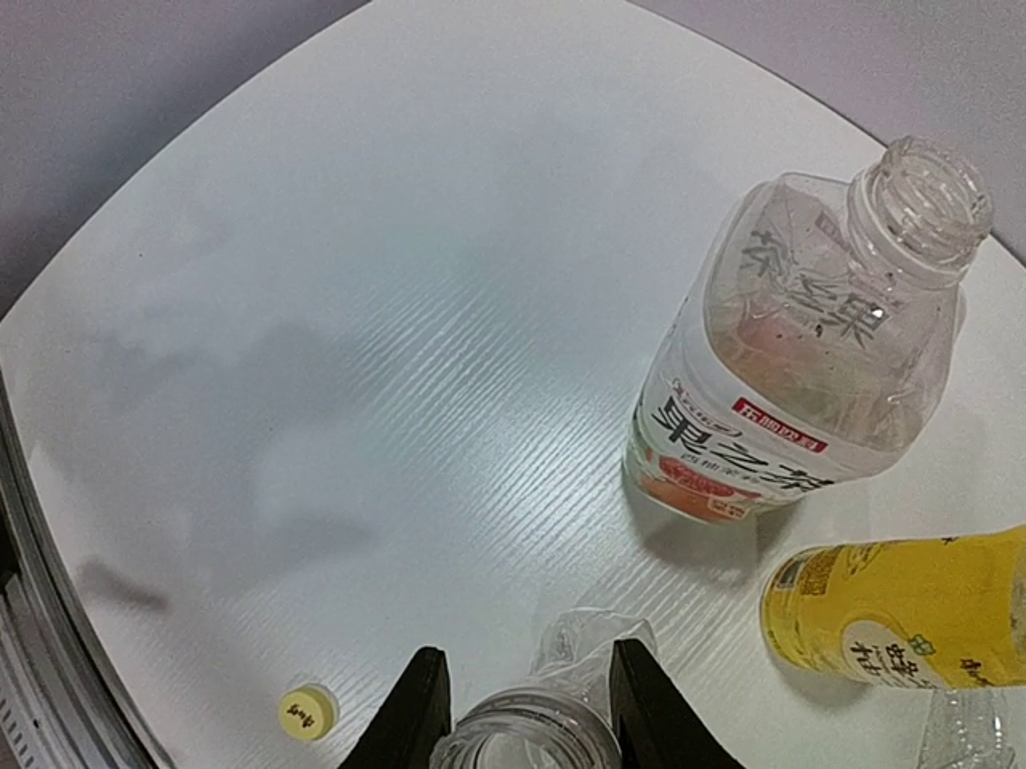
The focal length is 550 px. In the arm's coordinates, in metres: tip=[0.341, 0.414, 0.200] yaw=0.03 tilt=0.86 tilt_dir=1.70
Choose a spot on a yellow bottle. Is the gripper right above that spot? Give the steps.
Yellow bottle: at (903, 612)
Where the gripper would land: (551, 621)
Gap right in the image: about 0.121 m
Gap up in the image: about -0.006 m
Image right, in the arm's axes = (cos(yaw), sin(yaw)) = (cos(0.03), sin(0.03)) = (1.000, 0.030)
Image up, in the arm's axes = (-sin(yaw), cos(yaw)) = (-0.030, 1.000)
Move = gap right * image right + gap up * image up = 0.121 * (1.000, 0.030) + (-0.006) * (-0.030, 1.000) = (0.121, -0.002) m
New position = tip + move = (0.341, 0.414) + (0.121, -0.002) = (0.462, 0.412) m
Length of the move = sqrt(0.121^2 + (-0.002)^2) = 0.121 m
Lined up (within 0.02 m)? 0.121 >= 0.02, so no
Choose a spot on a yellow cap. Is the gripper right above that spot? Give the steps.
Yellow cap: at (305, 712)
Where the gripper would land: (551, 621)
Gap right in the image: about -0.138 m
Gap up in the image: about -0.059 m
Image right, in the arm's axes = (cos(yaw), sin(yaw)) = (cos(0.03), sin(0.03)) = (1.000, 0.030)
Image up, in the arm's axes = (-sin(yaw), cos(yaw)) = (-0.030, 1.000)
Move = gap right * image right + gap up * image up = -0.138 * (1.000, 0.030) + (-0.059) * (-0.030, 1.000) = (-0.136, -0.063) m
New position = tip + move = (0.341, 0.414) + (-0.136, -0.063) = (0.205, 0.351) m
Length of the move = sqrt((-0.136)^2 + (-0.063)^2) = 0.150 m
Lined up (within 0.02 m)? 0.150 >= 0.02, so no
